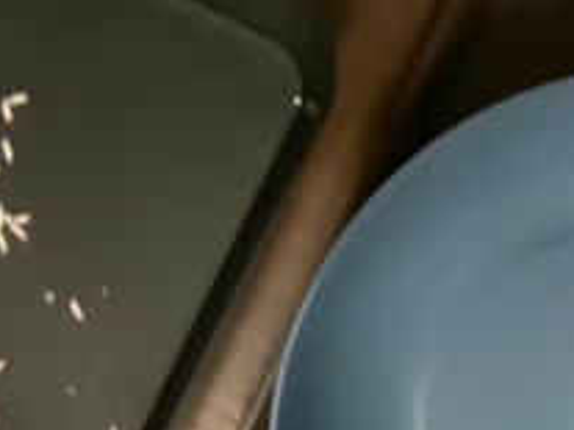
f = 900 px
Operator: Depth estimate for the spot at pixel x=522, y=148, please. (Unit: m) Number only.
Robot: 0.241
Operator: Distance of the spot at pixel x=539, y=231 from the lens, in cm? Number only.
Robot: 26.6
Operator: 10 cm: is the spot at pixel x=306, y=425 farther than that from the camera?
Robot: yes
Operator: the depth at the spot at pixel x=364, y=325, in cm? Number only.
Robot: 25.3
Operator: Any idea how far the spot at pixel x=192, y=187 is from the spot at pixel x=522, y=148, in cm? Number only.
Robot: 9.9
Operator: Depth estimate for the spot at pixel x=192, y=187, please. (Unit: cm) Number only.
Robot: 27.7
